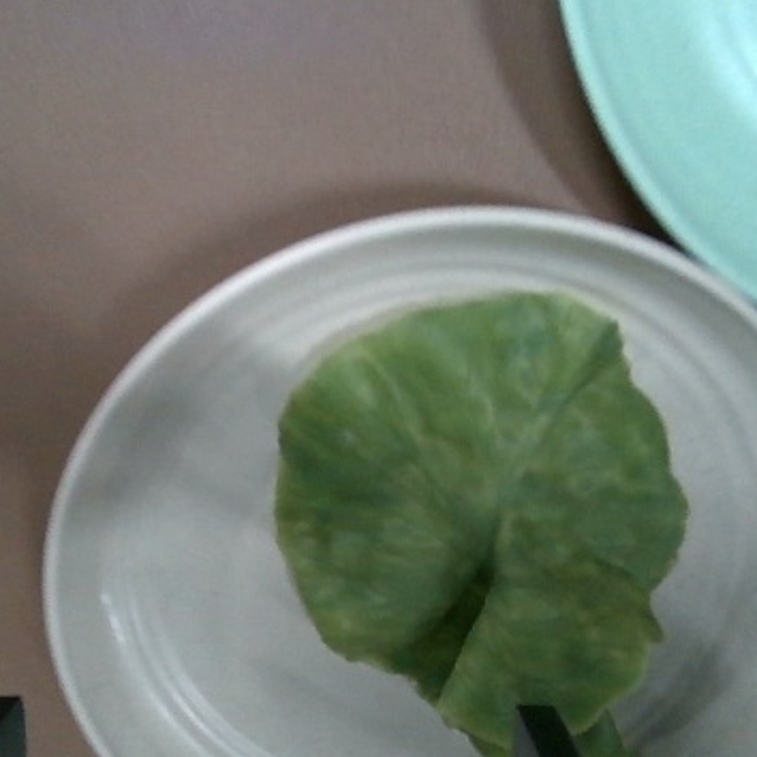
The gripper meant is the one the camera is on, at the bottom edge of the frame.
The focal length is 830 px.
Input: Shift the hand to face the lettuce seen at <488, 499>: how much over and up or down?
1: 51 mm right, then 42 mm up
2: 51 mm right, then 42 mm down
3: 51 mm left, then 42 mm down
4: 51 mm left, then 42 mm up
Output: 1
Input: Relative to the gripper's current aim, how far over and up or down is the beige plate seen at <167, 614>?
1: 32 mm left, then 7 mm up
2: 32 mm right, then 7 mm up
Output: 1
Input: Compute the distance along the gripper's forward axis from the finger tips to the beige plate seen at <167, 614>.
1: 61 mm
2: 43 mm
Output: 1
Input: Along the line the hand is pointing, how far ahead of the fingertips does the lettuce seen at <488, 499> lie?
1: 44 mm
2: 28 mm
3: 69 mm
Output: 1
